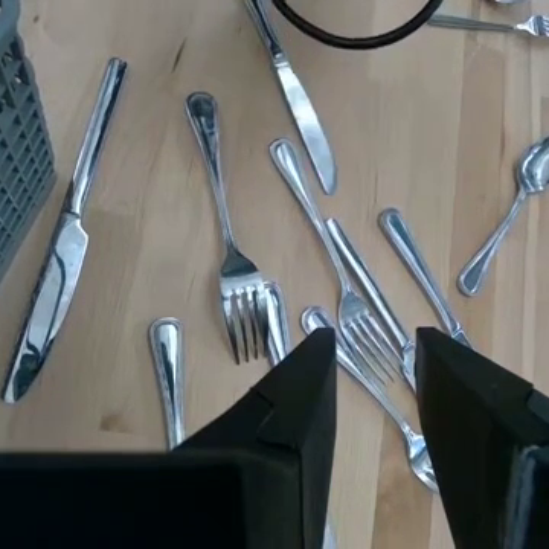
gripper moves left: farther from the knife at (70, 241)?
Answer: nope
Is it at most 19 inches in a straight line from the gripper's fingertips to the fork at (243, 284)?
Answer: yep
Keeping the gripper fixed, which way in the image must the spoon at (537, 166) be moved to line up with it: left or right?
Answer: left
